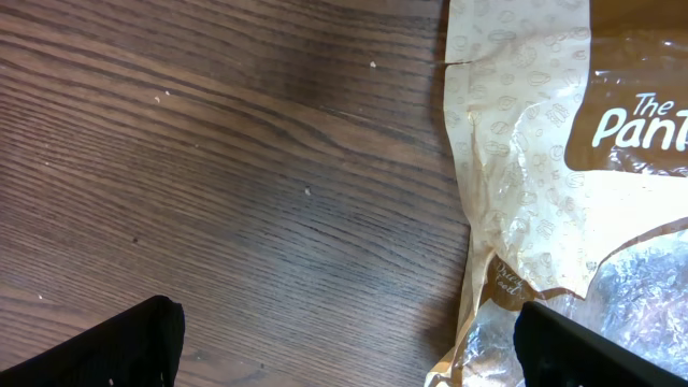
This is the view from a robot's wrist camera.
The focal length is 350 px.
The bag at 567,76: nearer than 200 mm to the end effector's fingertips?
yes
